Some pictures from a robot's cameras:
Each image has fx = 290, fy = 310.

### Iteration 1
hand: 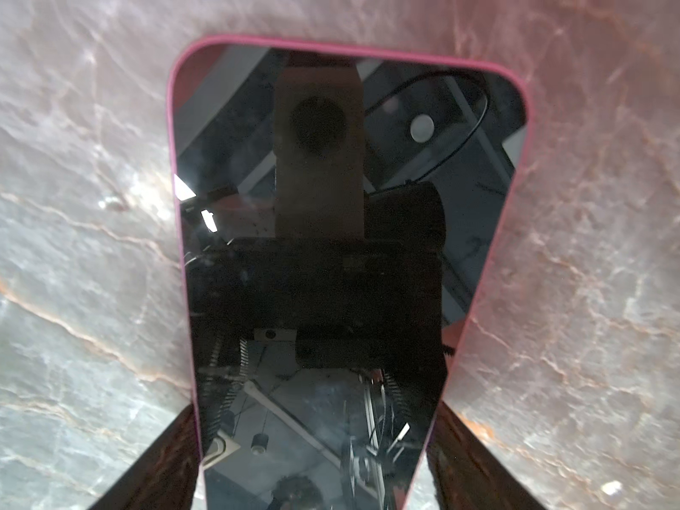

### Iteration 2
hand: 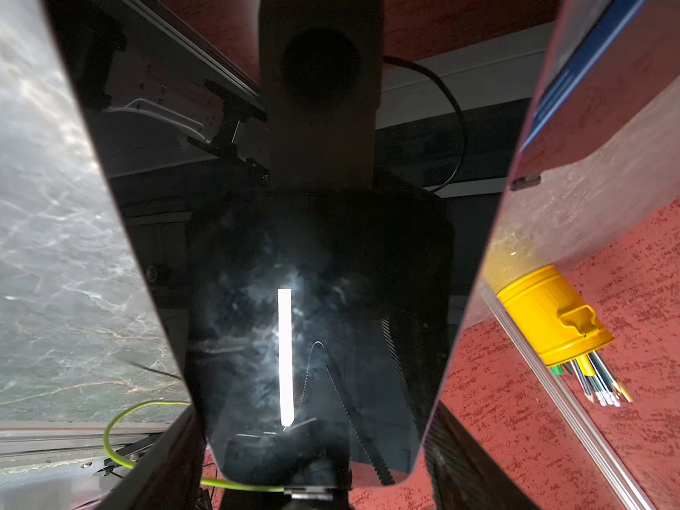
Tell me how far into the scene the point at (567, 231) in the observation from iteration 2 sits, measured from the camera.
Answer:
Around 34.4 cm
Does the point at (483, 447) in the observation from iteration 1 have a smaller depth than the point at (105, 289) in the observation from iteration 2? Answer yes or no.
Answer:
Yes
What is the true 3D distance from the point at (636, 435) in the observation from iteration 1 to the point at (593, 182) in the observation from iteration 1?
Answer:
Around 9.9 cm
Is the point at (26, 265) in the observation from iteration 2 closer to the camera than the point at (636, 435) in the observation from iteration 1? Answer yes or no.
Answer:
Yes
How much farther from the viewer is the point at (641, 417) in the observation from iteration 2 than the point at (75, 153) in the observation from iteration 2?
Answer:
Around 54.2 cm
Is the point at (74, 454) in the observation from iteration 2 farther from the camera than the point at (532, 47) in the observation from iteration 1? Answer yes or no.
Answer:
Yes
